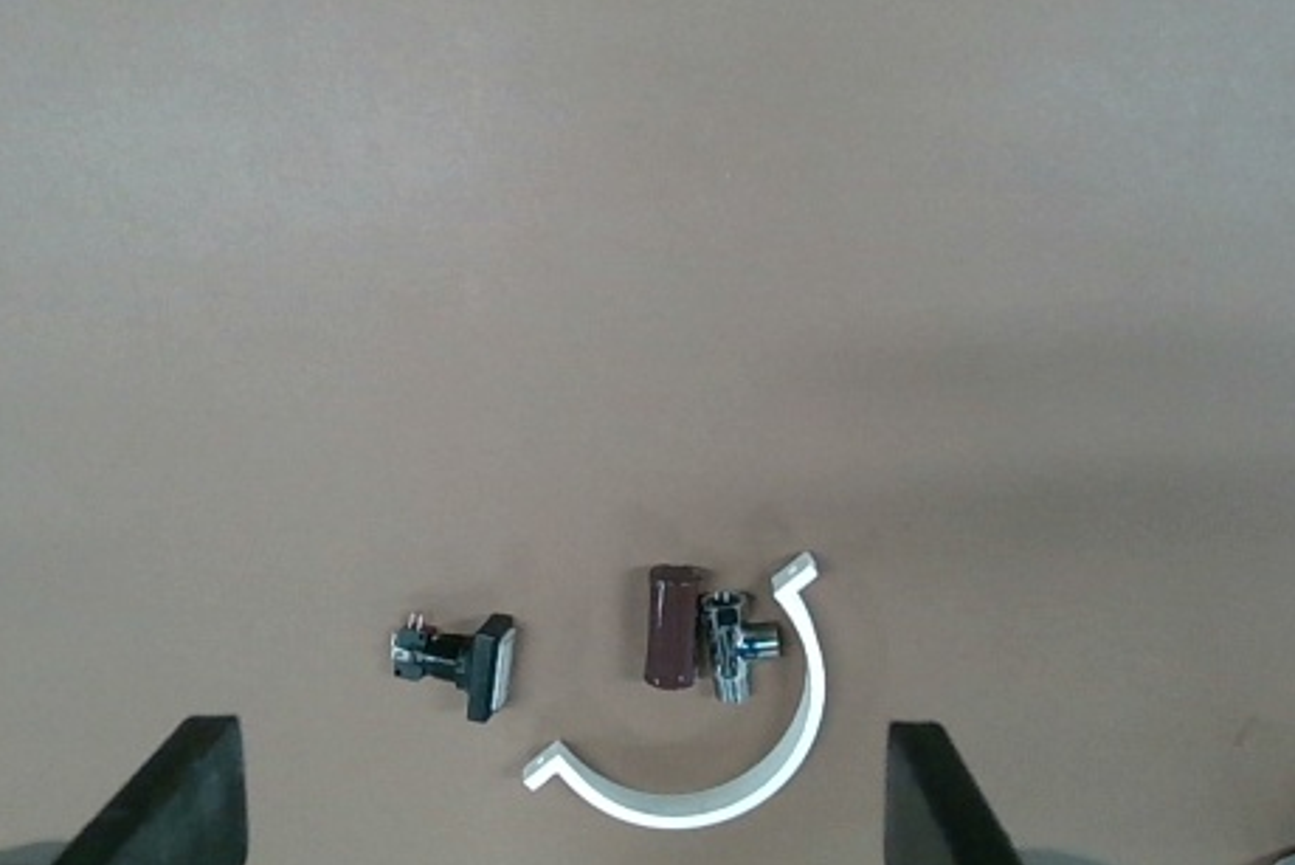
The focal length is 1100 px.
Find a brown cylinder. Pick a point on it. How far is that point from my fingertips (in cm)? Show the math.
Where the fingertips would meet: at (565, 782), depth ≈ 16.4 cm
Brown cylinder: at (671, 652), depth ≈ 57.9 cm
Ahead = object depth - fingertip depth = 57.9 - 16.4 = 41.5 cm
Right of the fingertips ≈ 3.0 cm
Down from the fingertips ≈ 8.8 cm
Total distance = √(ahead² + right² + down²) = √(41.5² + 3.0² + 8.8²) = 42.5 cm
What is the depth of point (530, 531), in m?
0.596
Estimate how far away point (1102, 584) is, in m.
0.599
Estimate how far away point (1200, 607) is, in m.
0.600
